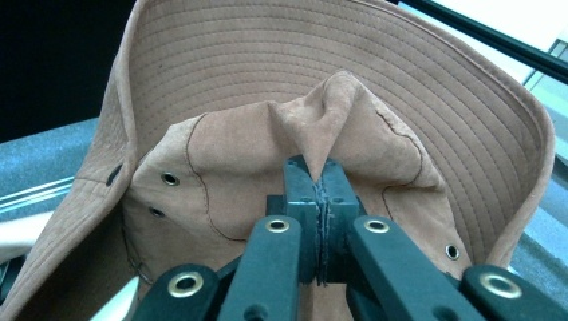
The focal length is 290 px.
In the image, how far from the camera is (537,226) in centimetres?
132.2

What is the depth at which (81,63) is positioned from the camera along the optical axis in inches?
42.20

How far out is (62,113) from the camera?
1176 mm

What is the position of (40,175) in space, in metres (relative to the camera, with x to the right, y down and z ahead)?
(-0.995, 0.065, 1.185)

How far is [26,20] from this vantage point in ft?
2.935

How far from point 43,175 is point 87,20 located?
65.9cm

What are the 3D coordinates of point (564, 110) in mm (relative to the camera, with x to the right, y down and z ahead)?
(1079, -192, 1112)

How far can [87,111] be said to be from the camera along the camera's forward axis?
4.039ft

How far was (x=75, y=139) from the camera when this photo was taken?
1.334 m

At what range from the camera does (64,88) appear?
1108 millimetres

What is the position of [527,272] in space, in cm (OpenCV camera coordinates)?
(98.7, 45.5, 117.2)

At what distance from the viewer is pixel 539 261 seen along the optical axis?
120.4cm

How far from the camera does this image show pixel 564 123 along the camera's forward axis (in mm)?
1129
